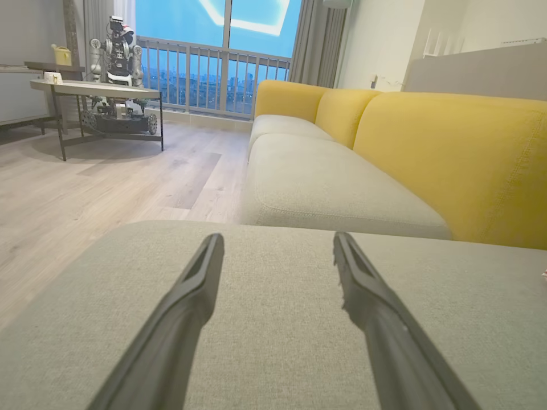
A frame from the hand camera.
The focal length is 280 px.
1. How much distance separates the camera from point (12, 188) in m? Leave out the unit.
1.22
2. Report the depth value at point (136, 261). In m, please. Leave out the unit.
0.37
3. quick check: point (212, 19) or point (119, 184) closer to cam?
point (119, 184)
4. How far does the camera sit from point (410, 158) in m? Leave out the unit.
0.97
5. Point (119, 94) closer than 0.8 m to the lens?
No
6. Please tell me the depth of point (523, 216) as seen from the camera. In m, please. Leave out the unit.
0.64
